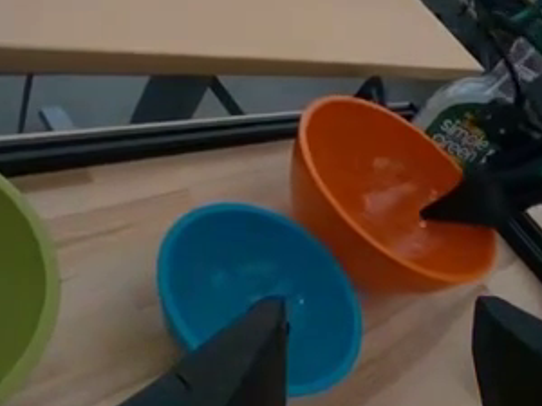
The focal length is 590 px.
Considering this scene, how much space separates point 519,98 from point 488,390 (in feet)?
1.582

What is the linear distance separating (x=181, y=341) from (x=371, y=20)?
2.361ft

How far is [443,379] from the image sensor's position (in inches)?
20.59

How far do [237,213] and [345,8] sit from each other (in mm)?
593

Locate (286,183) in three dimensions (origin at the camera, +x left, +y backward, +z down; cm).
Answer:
(-1.8, -60.9, -2.0)

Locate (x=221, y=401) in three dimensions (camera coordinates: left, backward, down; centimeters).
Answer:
(0.6, -6.7, 2.3)

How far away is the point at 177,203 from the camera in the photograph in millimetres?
513

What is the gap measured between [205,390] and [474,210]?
0.477 m

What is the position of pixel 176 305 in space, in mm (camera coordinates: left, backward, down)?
(56, -361, 63)

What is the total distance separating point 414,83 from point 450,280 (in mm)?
534

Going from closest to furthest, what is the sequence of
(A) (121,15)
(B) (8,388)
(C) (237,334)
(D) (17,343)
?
1. (C) (237,334)
2. (B) (8,388)
3. (D) (17,343)
4. (A) (121,15)

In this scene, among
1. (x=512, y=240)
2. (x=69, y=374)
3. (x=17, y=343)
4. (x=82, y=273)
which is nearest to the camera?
(x=17, y=343)

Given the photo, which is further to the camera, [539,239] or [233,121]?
[539,239]

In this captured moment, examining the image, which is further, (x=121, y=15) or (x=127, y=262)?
(x=121, y=15)

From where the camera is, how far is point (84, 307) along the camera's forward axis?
405 mm

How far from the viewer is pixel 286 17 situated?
2.546 ft

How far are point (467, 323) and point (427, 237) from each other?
4.63 inches

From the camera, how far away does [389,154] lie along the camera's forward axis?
0.600 meters

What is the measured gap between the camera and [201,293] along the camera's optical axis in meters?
0.429

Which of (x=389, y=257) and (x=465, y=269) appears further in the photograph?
(x=465, y=269)

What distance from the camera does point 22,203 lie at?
0.337 metres

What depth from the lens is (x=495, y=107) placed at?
0.544m

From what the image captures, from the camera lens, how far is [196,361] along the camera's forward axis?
7.9 centimetres
